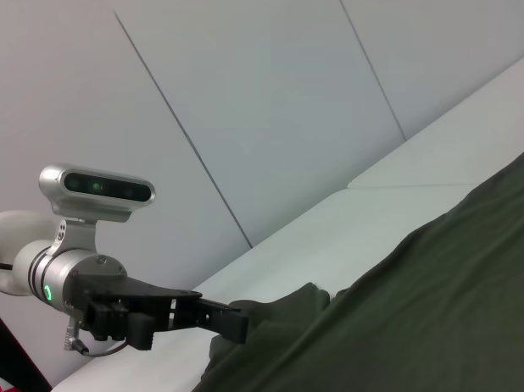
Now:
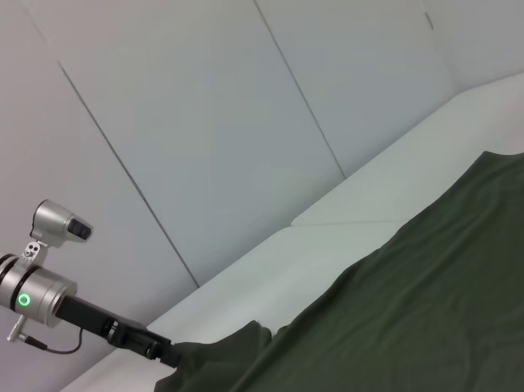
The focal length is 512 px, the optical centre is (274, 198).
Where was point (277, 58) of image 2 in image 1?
[338, 11]
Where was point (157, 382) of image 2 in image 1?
[212, 338]
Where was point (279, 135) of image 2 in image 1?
[337, 93]
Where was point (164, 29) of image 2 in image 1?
out of view
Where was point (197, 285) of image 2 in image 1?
[250, 246]
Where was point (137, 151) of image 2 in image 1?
[193, 108]
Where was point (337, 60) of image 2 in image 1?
[401, 13]
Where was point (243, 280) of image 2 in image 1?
[298, 242]
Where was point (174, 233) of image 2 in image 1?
[228, 192]
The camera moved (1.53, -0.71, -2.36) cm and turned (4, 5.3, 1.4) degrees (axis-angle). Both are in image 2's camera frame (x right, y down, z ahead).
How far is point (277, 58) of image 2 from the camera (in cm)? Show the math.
Same point in image 1: (338, 11)
Lens distortion: small
Without the rotation = (338, 11) rotated by (-4, -5.3, -1.4) degrees = (285, 51)
Parallax in x = 285 − 277 = 8 px, too small to triangulate
Estimated depth ≈ 106.9 cm
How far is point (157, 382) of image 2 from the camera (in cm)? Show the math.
Same point in image 1: (212, 338)
Lens distortion: small
Without the rotation = (212, 338) rotated by (-4, -5.3, -1.4) degrees = (165, 382)
Parallax in x = 165 − 157 = 8 px, too small to triangulate
Estimated depth ≈ 64.4 cm
